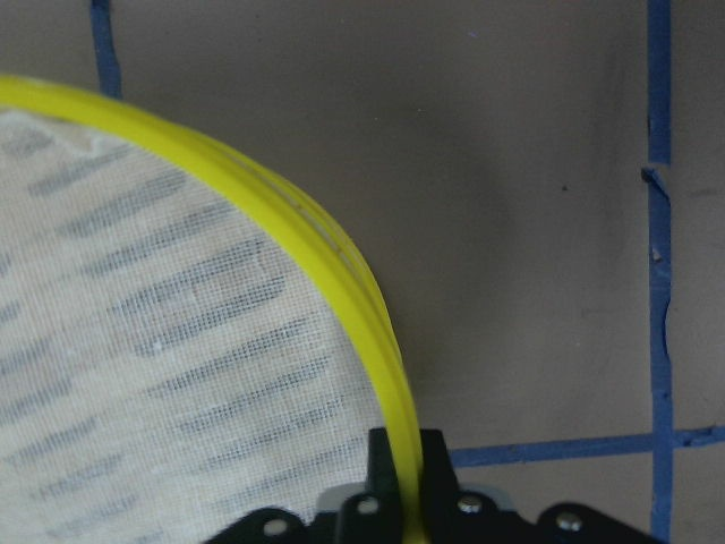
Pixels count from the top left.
Query: I'd like the distance from the camera to the spot at pixel (177, 291).
[1] 7.9cm [2] 15.5cm
Result: [2]
Query: What's the z-distance of the spot at pixel (73, 280) from the camera?
[1] 15.5cm [2] 5.1cm [3] 27.0cm [4] 8.9cm
Result: [1]
Query: What distance is there between the spot at pixel (177, 291) and the spot at pixel (245, 312)?
Result: 2.1cm
Query: Compute the depth of the spot at pixel (292, 117) in camera coordinates.
[1] 11.0cm [2] 23.5cm
Result: [2]
Query: How far apart are the spot at pixel (571, 495) and the spot at pixel (73, 280) in real space, point to point?
[1] 12.3cm [2] 17.3cm [3] 24.4cm
Result: [3]
Query: What's the depth of the spot at pixel (153, 324) in this frame?
[1] 3.7cm [2] 1.8cm [3] 15.7cm [4] 7.6cm
Result: [3]
